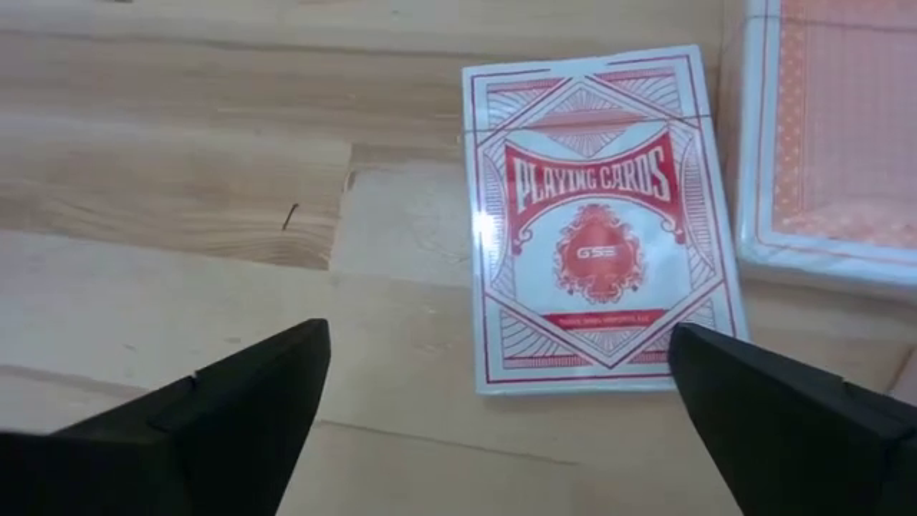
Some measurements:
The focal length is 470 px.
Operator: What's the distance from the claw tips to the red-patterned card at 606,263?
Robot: 0.033 m
